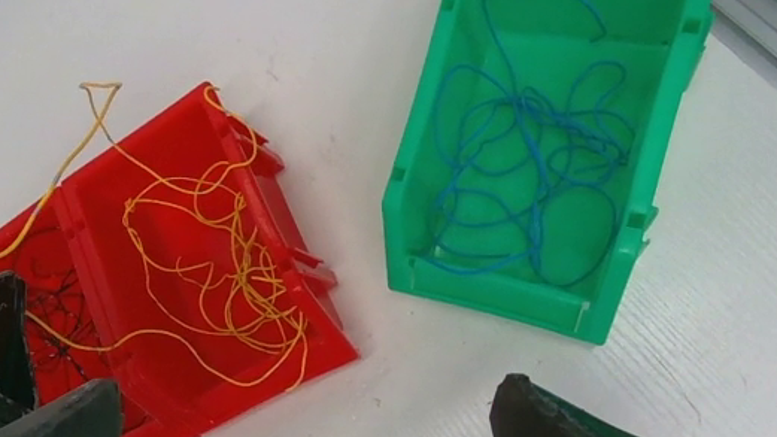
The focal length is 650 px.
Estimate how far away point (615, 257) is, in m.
0.290
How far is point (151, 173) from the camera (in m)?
0.421
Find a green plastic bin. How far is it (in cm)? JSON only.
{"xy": [628, 52], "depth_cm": 35.5}
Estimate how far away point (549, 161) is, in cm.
36.9
